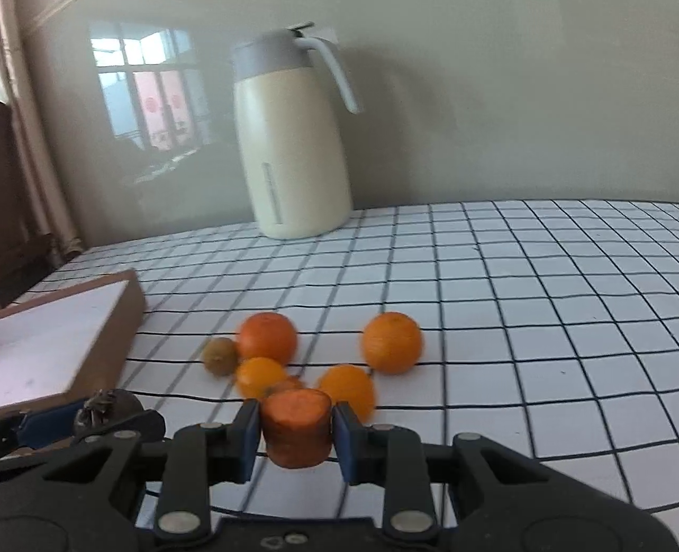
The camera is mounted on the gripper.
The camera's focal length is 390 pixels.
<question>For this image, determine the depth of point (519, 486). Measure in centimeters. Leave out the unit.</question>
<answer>6.2</answer>
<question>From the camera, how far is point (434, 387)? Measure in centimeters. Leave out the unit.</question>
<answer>22.8</answer>
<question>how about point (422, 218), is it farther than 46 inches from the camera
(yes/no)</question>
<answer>no</answer>
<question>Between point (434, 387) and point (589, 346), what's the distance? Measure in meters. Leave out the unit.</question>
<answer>0.119</answer>
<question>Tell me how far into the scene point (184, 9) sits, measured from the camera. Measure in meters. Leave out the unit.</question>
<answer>0.515</answer>
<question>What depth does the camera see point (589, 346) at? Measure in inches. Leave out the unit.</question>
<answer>9.1</answer>
